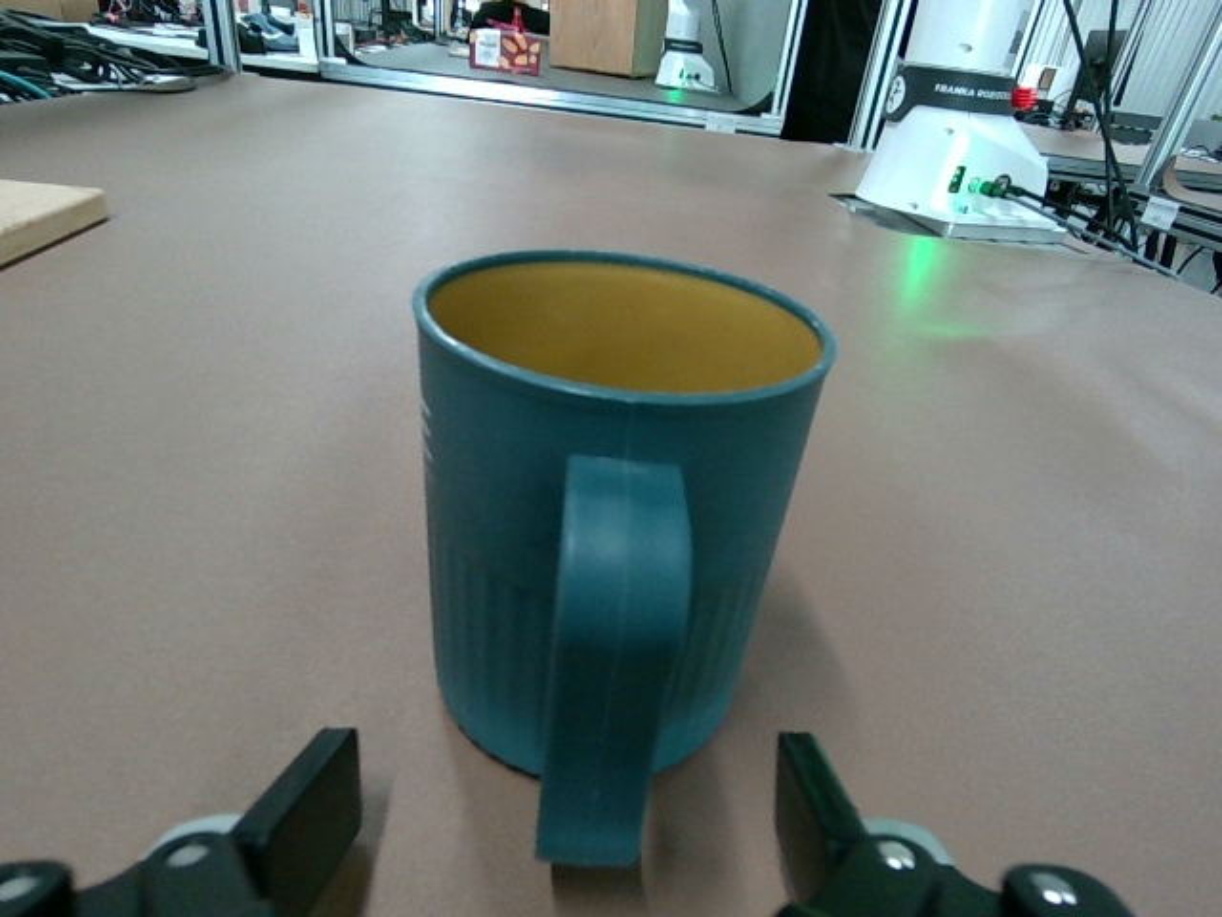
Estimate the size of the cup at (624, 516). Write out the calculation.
Actual span ≈ 12.9 cm
Opposite edges: (624, 255), (624, 864)
Span in the image = 864 − 255 = 609 px
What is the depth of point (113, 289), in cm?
37.4
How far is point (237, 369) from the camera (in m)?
0.31
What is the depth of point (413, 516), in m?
0.23
